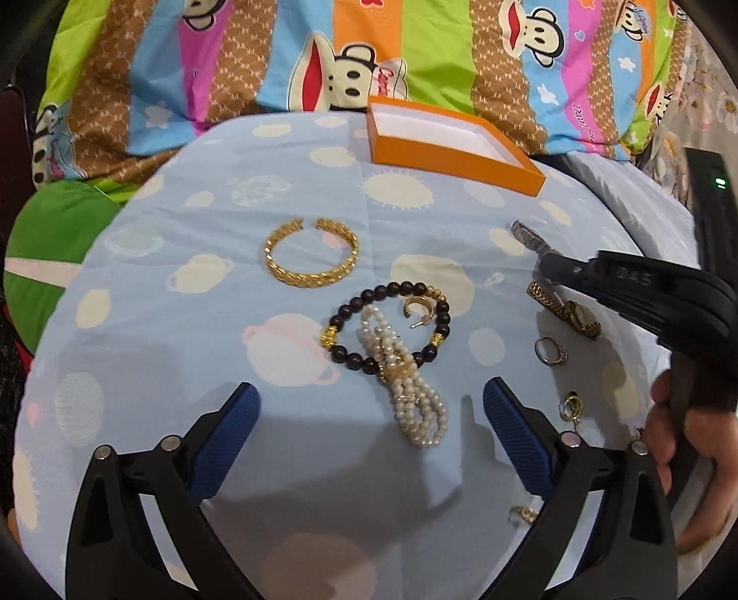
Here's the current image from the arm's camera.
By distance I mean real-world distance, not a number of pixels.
Operator: Measure the straight-line distance from pixel (223, 219) to pixel (390, 260). Use a full sentence.
Robot: The direct distance between pixel (223, 219) and pixel (390, 260) works out to 12.7 cm.
Operator: Guess how far pixel (522, 199) is from the lens. Use a full sentence.
Robot: Pixel (522, 199) has a depth from the camera of 27.3 cm.
Operator: How far back from the lens is pixel (223, 219)? Use a full sentence.
Robot: From the look of it, pixel (223, 219) is 18.7 cm from the camera.
Operator: Which of pixel (282, 151) and pixel (331, 343) is at the front, depth-wise? Use a full sentence.
Robot: In the comparison between pixel (282, 151) and pixel (331, 343), the closer to the camera is pixel (331, 343).
